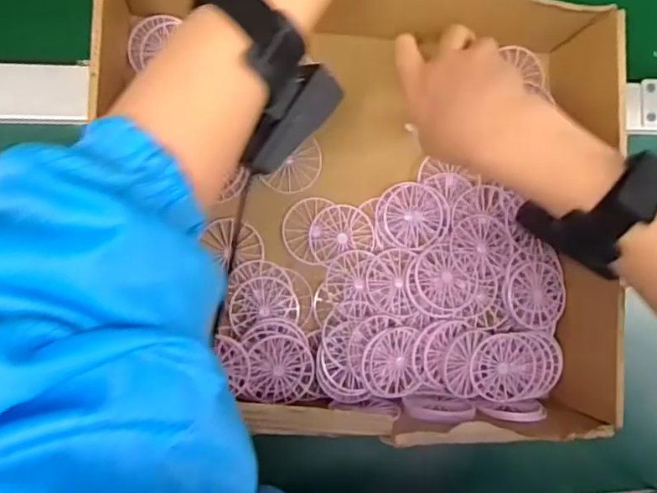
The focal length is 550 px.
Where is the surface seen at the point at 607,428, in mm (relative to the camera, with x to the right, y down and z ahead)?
(186, 121, 375)

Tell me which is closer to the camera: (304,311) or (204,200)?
(204,200)

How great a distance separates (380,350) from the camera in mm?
400

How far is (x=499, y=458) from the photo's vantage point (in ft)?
1.453

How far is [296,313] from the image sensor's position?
0.410m

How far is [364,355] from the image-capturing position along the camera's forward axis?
394 mm

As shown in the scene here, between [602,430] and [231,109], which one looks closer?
[231,109]

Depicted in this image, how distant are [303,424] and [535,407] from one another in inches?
7.05

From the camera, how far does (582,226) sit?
30.7cm

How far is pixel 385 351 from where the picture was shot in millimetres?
400

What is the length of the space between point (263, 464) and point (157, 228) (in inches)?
9.97

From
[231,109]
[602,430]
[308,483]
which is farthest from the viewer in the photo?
[308,483]

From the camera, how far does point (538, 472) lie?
17.40 inches

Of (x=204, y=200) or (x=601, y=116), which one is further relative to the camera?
(x=601, y=116)

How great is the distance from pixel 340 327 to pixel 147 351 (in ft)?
0.712

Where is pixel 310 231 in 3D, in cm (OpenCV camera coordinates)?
(-1.4, -1.1, 41.6)

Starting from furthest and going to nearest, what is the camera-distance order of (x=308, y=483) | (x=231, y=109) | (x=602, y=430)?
(x=308, y=483)
(x=602, y=430)
(x=231, y=109)

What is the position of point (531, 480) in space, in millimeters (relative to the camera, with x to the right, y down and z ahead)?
(160, 184, 441)

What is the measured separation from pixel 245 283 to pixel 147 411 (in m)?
0.207

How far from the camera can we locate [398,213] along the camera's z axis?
1.393ft

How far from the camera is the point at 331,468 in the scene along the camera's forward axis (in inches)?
16.70

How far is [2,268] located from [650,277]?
0.306 meters

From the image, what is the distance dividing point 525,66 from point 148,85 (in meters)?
0.318
